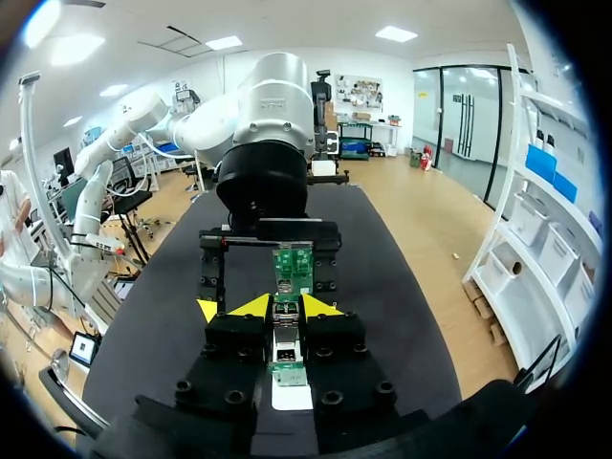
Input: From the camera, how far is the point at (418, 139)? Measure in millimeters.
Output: 3693 millimeters
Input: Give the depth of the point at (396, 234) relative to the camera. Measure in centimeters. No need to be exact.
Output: 166 centimeters
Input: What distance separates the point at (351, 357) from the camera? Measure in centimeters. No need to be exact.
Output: 6 centimeters
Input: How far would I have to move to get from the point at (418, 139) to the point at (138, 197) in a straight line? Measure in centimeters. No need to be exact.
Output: 519 centimeters
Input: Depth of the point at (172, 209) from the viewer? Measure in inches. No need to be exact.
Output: 95 inches
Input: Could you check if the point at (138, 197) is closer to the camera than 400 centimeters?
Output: yes
